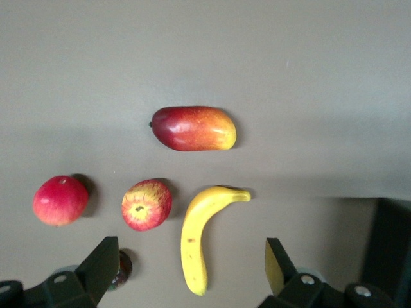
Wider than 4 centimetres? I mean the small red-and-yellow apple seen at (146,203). Yes.
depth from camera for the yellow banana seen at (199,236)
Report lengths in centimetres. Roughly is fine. 37 centimetres.
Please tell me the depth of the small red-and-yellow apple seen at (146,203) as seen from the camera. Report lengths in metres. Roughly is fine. 0.35 metres.
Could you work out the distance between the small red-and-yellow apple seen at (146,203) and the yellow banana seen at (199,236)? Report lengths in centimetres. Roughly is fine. 9 centimetres.
